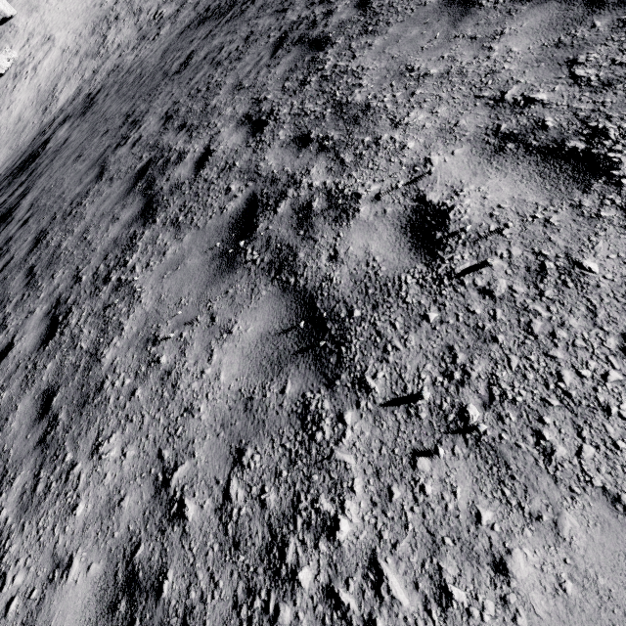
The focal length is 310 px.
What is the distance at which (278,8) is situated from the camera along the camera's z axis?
27.6ft

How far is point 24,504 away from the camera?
2.63 meters

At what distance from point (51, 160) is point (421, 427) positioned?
17.3 m

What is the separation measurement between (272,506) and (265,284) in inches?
67.2

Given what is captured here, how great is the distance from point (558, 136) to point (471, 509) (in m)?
2.63

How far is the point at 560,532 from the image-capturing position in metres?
1.29

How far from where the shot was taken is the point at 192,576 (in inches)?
70.9

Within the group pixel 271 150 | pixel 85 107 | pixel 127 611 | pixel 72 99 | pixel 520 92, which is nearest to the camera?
pixel 127 611

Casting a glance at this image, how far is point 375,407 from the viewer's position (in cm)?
186

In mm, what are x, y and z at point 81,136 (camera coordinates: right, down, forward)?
(-9227, -7042, 12484)

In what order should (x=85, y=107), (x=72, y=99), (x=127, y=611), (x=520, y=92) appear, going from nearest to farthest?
(x=127, y=611)
(x=520, y=92)
(x=85, y=107)
(x=72, y=99)

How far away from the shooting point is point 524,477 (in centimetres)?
143

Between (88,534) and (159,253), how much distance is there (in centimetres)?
292

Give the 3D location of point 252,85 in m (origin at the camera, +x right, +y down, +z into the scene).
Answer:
(-1.14, -4.29, 5.91)

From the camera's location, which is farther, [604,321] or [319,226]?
[319,226]

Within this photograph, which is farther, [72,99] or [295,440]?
[72,99]

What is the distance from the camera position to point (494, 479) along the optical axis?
1.47m

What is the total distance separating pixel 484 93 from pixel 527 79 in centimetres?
34

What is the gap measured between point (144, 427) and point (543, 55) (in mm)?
4773

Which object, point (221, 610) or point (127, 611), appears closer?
point (221, 610)

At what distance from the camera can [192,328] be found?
9.56 ft

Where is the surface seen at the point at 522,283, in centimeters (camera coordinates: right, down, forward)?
(126, -18, 188)

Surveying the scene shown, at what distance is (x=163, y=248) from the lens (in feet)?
13.1
